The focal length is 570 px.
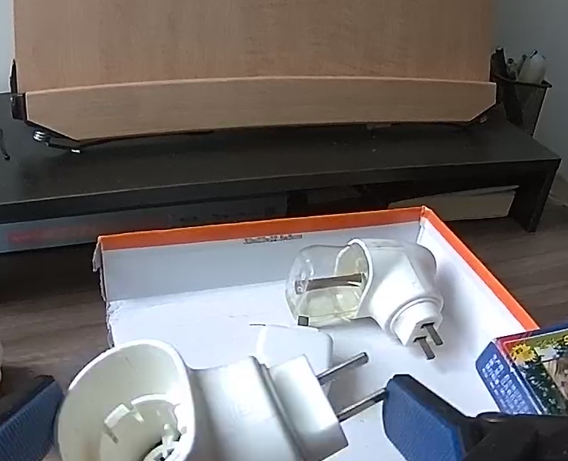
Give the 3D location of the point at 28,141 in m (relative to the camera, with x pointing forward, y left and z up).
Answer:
(0.361, 0.173, 0.062)

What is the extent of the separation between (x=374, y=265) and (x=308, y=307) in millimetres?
45

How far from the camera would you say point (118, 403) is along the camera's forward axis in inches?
5.51

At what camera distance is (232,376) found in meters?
0.134

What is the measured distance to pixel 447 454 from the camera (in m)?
0.107

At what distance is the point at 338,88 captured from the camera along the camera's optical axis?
1.344ft

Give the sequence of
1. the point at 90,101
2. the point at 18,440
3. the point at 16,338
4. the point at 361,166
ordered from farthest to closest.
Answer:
1. the point at 361,166
2. the point at 90,101
3. the point at 16,338
4. the point at 18,440

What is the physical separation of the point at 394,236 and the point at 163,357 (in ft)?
0.925

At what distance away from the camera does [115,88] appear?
13.67 inches

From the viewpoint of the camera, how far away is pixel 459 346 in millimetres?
350

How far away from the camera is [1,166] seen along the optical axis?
33.1 cm

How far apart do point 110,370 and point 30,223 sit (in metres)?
0.262

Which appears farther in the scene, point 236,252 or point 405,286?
point 236,252

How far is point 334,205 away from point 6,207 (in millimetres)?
232

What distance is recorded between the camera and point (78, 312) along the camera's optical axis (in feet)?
1.108

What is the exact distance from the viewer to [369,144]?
16.35 inches

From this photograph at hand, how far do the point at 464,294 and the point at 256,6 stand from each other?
0.241 meters

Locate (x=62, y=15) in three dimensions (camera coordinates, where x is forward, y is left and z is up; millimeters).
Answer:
(332, 140, 141)

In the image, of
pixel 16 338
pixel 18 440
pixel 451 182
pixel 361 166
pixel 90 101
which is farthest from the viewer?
pixel 451 182

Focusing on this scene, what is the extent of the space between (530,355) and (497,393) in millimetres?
20

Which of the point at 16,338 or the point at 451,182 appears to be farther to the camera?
the point at 451,182

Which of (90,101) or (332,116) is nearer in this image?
(90,101)

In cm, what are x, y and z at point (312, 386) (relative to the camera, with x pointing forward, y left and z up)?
(13.8, -0.8, -3.8)
